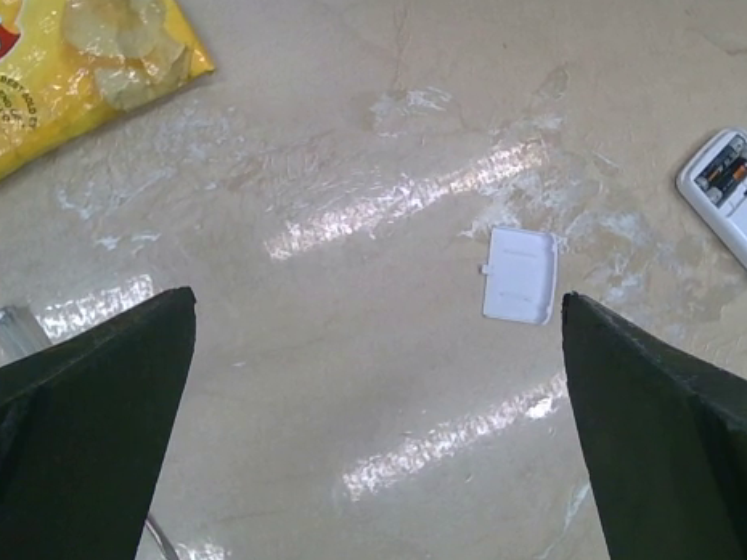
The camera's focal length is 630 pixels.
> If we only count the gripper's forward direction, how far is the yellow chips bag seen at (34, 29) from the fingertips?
16 cm or so.
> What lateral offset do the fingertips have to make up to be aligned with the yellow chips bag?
16 cm left.
